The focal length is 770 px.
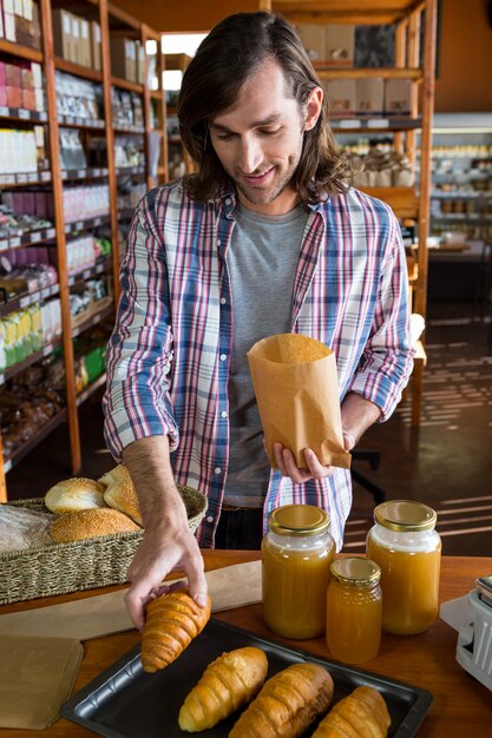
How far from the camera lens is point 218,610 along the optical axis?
131 centimetres

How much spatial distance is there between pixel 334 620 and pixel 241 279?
81cm

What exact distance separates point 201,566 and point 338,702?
10.3 inches

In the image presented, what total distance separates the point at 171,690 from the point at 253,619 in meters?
0.24

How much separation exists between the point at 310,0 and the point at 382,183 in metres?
1.32

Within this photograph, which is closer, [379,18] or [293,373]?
[293,373]

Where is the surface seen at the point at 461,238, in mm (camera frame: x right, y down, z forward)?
(2680, -1618, 9500)

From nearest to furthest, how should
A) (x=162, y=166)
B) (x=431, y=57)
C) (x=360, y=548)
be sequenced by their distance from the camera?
(x=360, y=548)
(x=431, y=57)
(x=162, y=166)

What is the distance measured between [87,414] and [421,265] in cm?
259

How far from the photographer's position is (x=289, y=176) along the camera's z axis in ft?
5.19

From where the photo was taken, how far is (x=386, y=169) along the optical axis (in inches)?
192

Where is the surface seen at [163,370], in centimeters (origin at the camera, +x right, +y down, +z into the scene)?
(-18, 0, 164)

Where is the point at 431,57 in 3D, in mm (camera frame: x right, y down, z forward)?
(1130, -1904, 4668)

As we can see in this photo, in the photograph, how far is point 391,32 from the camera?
7.73 m

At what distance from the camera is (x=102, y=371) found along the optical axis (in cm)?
546

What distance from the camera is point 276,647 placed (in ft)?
3.75

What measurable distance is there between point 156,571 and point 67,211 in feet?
12.7

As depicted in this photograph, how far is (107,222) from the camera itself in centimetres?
569

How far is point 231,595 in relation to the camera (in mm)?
1344

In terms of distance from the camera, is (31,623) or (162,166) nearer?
(31,623)

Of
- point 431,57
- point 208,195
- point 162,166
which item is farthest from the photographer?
point 162,166

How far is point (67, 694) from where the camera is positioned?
1.11m

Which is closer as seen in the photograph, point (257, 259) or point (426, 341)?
point (257, 259)
